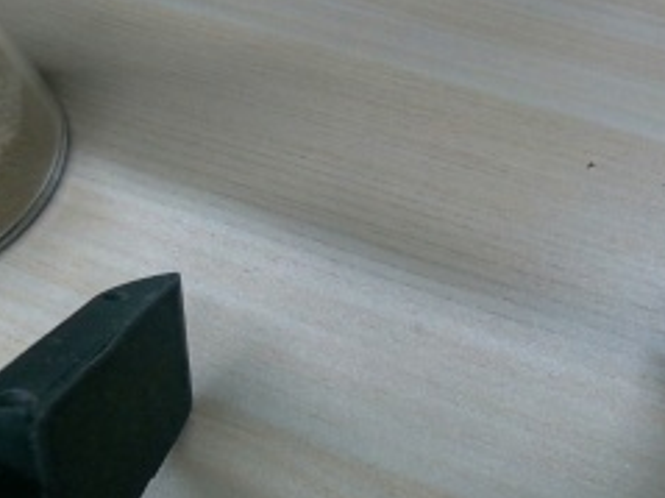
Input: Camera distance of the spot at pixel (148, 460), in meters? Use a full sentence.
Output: In camera coordinates, the spot at pixel (148, 460) has a depth of 0.078 m.
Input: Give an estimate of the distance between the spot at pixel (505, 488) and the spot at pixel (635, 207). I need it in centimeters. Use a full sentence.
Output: In the real scene, the spot at pixel (505, 488) and the spot at pixel (635, 207) are separated by 6.0 cm, point to point.
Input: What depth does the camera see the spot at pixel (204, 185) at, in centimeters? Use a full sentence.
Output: The spot at pixel (204, 185) appears at a camera distance of 12.6 cm.
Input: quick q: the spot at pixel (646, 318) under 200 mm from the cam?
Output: Yes
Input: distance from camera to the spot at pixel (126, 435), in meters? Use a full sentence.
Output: Along the camera's viewing axis, the spot at pixel (126, 435) is 0.072 m out.
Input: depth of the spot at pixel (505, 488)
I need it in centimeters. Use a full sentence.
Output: The spot at pixel (505, 488) lies at roughly 9.1 cm from the camera.
